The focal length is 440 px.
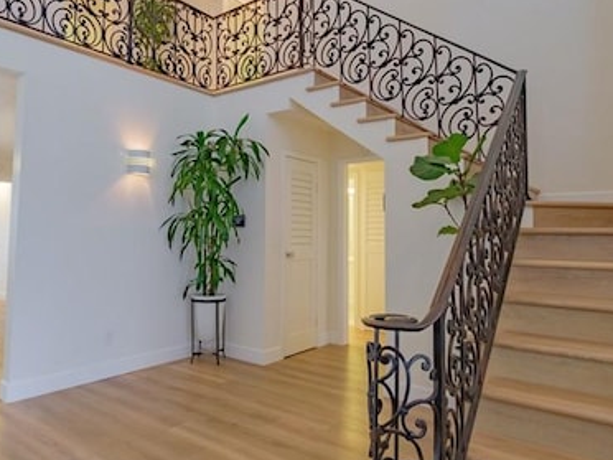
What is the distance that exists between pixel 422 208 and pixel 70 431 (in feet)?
10.1

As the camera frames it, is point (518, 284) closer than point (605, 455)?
No

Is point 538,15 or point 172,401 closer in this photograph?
point 172,401

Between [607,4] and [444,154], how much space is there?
252cm

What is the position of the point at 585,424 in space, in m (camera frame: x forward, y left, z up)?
(1.93, -1.08, -0.76)

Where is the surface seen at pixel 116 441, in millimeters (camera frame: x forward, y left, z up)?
(2732, 1218, -1336)

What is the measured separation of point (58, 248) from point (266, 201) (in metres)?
2.03

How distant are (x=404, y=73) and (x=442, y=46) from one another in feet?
1.50

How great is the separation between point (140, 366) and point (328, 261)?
2566mm

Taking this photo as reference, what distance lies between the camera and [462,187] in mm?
3221

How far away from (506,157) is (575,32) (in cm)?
245

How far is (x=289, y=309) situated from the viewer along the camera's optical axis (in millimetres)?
5023

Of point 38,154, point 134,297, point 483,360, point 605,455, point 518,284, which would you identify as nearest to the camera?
point 605,455

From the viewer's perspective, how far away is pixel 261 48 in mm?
4993

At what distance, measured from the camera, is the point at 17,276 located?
324 cm

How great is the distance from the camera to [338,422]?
326 centimetres

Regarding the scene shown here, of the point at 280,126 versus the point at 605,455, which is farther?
the point at 280,126

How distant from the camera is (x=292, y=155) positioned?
4972 mm

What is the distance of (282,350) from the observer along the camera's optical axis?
480cm

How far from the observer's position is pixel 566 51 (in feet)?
14.3

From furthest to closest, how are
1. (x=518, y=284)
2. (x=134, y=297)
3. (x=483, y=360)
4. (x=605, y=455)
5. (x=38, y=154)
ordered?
(x=134, y=297) → (x=38, y=154) → (x=518, y=284) → (x=483, y=360) → (x=605, y=455)

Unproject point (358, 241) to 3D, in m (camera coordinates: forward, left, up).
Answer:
(6.59, -0.71, -0.16)

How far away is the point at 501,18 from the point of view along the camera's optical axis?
4.67 metres
